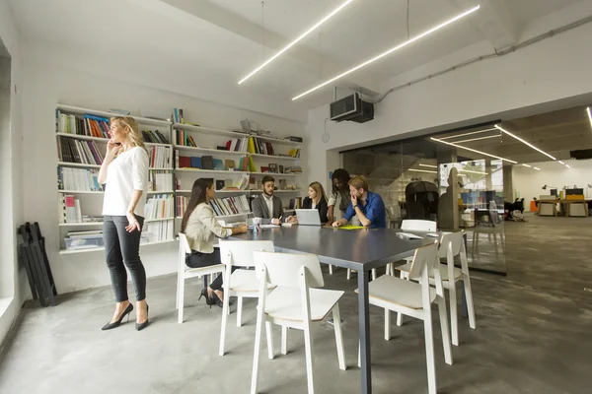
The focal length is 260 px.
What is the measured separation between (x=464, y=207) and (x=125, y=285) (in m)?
4.81

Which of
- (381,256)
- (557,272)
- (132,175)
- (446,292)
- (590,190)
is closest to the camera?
(381,256)

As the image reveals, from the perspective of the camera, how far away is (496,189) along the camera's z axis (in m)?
4.02

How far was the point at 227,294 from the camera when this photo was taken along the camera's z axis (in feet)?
6.11

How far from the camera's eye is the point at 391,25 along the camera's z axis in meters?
3.13

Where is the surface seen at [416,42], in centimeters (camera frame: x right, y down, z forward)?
(163, -208, 354)

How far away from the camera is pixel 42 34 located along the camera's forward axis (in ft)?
10.1

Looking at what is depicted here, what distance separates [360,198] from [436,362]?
70.1 inches

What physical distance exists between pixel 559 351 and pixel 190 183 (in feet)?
15.2

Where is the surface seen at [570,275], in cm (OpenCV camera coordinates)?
(384, 110, 367)

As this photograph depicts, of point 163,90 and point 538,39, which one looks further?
point 163,90

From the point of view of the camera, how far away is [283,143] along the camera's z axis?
222 inches

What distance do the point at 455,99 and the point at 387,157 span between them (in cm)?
165

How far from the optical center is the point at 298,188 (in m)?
5.70

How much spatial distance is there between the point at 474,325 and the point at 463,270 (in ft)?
1.53

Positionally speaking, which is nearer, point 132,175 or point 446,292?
point 132,175

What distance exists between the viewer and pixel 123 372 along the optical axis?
1.72 metres

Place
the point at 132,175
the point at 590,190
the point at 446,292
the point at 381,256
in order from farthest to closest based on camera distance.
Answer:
the point at 590,190, the point at 446,292, the point at 132,175, the point at 381,256

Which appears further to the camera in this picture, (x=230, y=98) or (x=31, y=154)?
(x=230, y=98)

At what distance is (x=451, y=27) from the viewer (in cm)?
321

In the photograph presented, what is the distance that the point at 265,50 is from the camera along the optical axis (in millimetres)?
3547

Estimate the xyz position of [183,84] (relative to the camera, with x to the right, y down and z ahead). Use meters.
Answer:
(-1.80, -1.80, 4.19)

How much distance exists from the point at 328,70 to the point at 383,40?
32.4 inches
